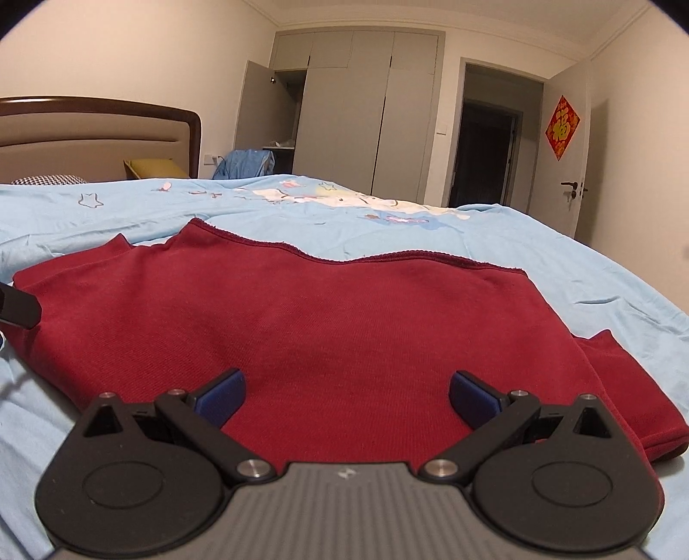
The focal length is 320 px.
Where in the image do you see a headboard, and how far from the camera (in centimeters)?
[99,134], 121.0 centimeters

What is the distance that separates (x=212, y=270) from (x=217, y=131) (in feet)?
9.318

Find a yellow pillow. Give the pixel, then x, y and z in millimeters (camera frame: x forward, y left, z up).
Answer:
(155, 168), at (1542, 1145, 777)

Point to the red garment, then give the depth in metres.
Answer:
(327, 328), 0.195 metres

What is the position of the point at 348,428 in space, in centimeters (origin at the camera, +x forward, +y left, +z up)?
(12.1, 0.0, -5.2)

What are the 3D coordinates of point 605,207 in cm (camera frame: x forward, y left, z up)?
(176.5, -196.3, 69.5)

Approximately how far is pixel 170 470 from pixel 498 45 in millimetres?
3487

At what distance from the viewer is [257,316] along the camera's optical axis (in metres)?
0.199

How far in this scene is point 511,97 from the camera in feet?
9.856

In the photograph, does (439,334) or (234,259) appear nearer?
(439,334)

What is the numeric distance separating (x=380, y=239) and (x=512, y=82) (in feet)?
10.754

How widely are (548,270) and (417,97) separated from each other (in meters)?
2.697

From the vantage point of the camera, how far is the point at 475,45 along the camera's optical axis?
213.4 cm

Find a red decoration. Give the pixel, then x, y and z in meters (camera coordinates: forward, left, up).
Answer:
(562, 127), at (1.831, -1.702, 1.355)

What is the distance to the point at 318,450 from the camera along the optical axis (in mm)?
109

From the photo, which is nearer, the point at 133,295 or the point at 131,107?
the point at 133,295

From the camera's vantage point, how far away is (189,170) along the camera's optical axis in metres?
1.979

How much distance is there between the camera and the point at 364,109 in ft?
8.591

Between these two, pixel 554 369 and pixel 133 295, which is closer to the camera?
pixel 554 369

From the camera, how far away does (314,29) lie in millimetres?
2471

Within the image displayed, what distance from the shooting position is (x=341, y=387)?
0.478 feet

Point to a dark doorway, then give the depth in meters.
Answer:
(487, 151), 3.698 meters
